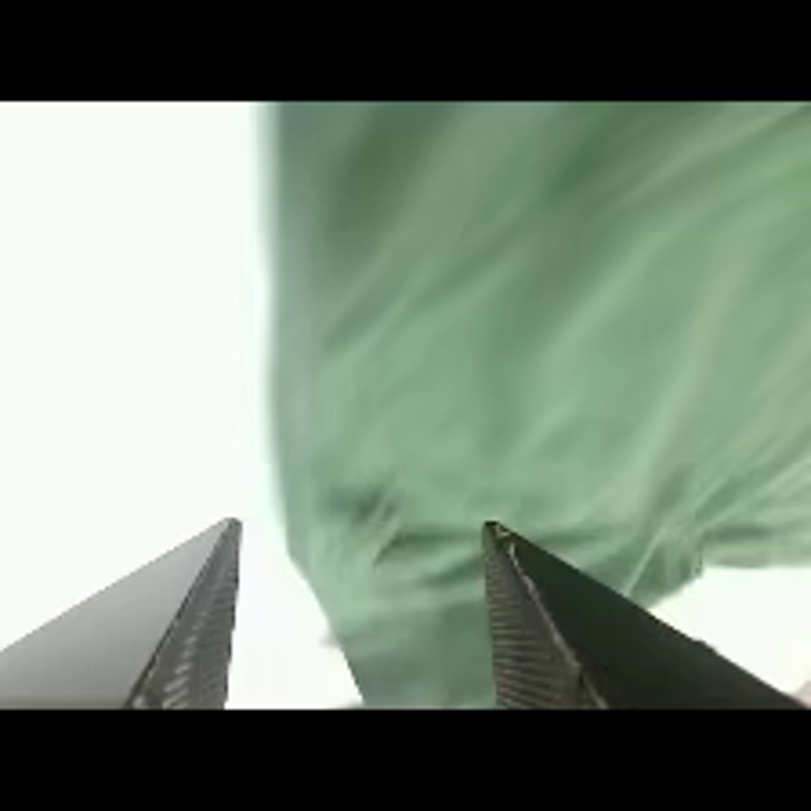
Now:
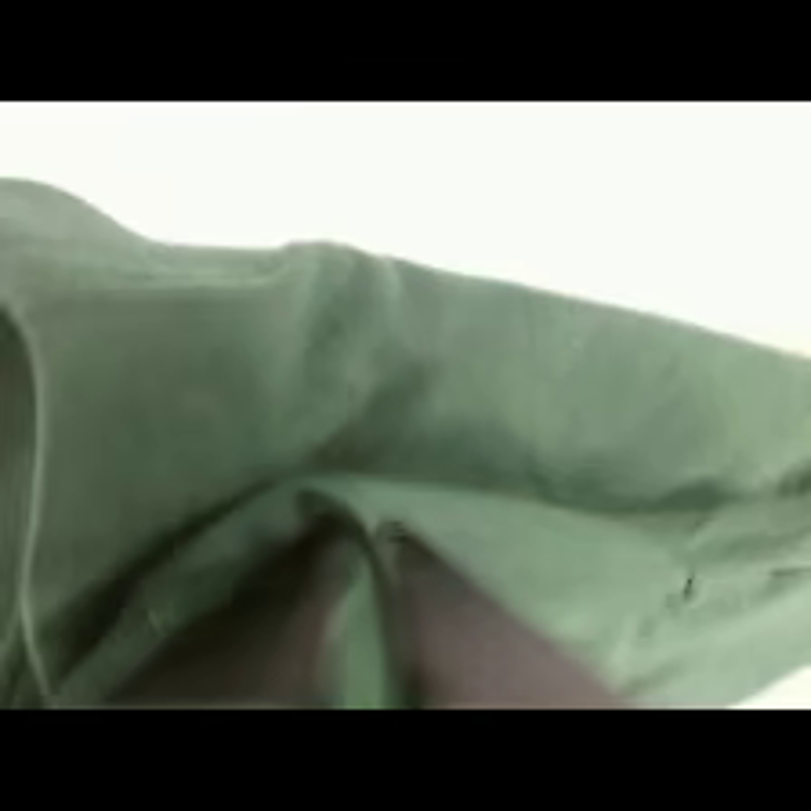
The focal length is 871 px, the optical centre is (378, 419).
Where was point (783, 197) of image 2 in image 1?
out of view
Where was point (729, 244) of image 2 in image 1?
out of view
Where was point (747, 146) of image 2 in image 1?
out of view
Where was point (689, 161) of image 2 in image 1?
out of view
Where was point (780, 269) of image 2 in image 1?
out of view
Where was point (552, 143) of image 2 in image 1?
out of view
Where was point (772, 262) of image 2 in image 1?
out of view
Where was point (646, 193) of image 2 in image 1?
out of view
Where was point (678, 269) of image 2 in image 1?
out of view
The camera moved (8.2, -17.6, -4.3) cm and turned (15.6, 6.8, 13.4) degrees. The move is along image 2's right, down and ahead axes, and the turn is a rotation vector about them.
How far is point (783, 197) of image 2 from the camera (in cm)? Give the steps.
In image 1: out of view, so can't triangulate
Depth: about 30.0 cm
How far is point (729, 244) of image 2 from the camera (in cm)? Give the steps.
In image 1: out of view, so can't triangulate
Depth: about 29.2 cm
